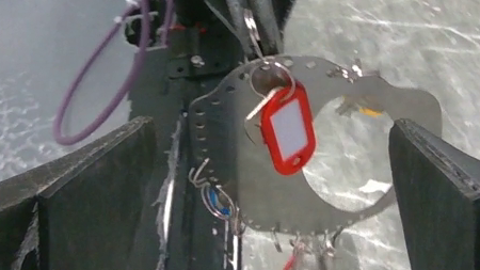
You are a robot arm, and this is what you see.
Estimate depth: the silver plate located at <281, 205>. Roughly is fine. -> 19 cm
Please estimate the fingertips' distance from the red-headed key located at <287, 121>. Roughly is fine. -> 3 cm
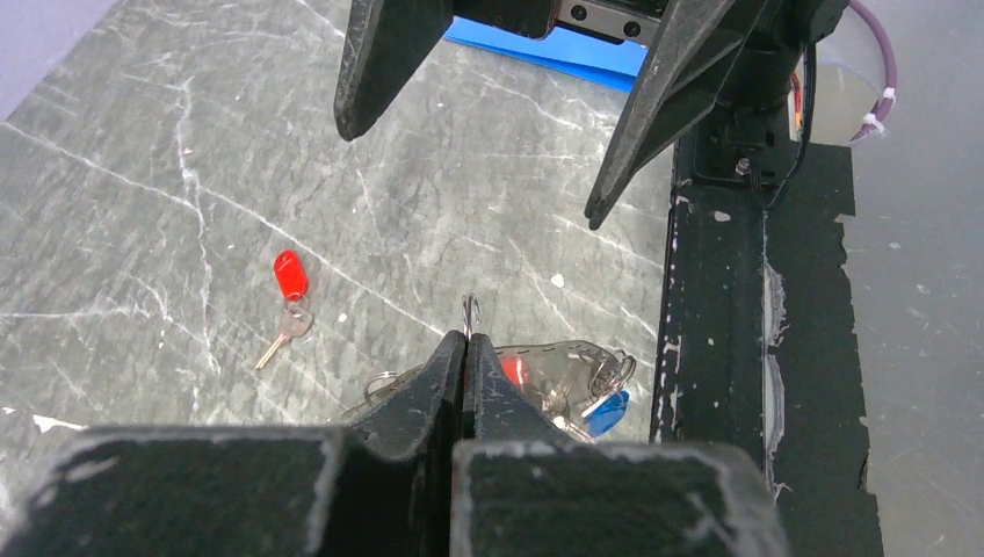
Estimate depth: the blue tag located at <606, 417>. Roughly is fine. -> 31 cm
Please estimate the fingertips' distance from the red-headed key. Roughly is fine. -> 29 cm
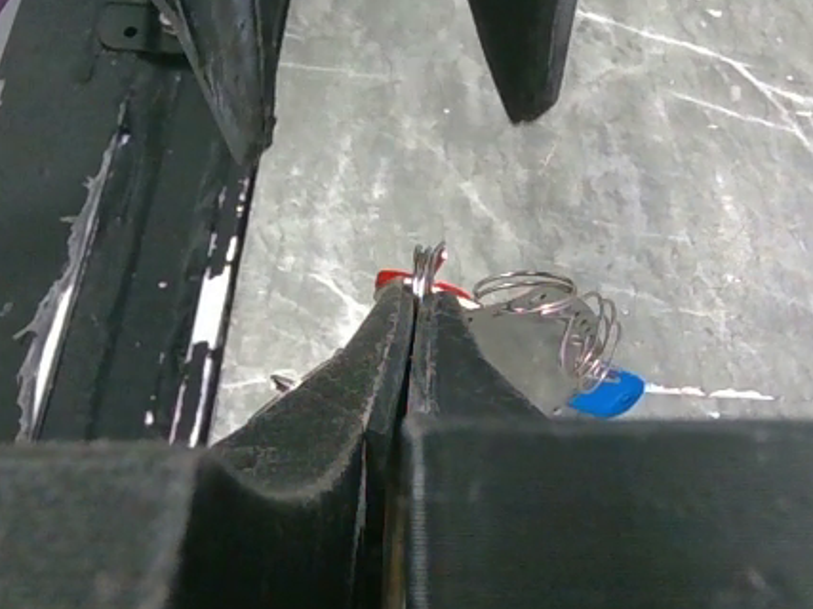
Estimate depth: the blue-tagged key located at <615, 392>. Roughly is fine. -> 32 cm
